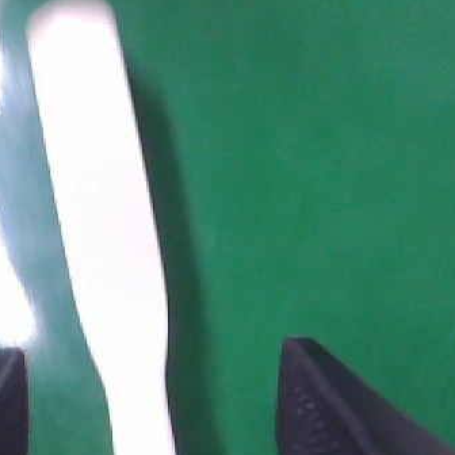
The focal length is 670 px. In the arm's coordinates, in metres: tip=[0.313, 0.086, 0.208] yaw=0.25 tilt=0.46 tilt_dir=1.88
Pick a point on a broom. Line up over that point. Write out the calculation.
Broom: at (99, 233)
Going straight down, the gripper lands at: (151, 337)
Gap right in the picture ≈ -0.022 m
Gap up in the picture ≈ 0.040 m
Picture right, in the arm's axes = (cos(yaw), sin(yaw)) = (cos(0.25), sin(0.25)) = (0.969, 0.247)
Picture up, in the arm's axes = (-sin(yaw), cos(yaw)) = (-0.247, 0.969)
Move = gap right * picture right + gap up * picture up = -0.022 * (0.969, 0.247) + 0.040 * (-0.247, 0.969) = (-0.031, 0.033) m
New position = tip + move = (0.313, 0.086) + (-0.031, 0.033) = (0.282, 0.119) m
Length of the move = sqrt((-0.031)^2 + 0.033^2) = 0.045 m
Lined up to begin with (within 0.02 m)? 0.045 >= 0.02, so no
